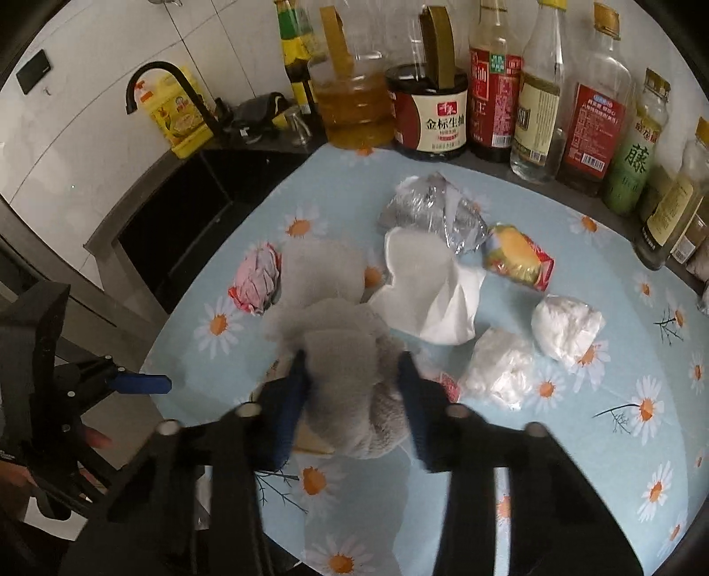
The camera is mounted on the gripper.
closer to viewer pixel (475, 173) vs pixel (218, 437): Pixel (218, 437).
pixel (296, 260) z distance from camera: 21.3 centimeters.
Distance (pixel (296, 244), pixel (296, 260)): 1.7 centimeters.
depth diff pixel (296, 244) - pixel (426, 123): -3.6 centimeters.
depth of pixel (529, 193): 25.1 centimeters.
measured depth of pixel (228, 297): 26.7 centimeters.
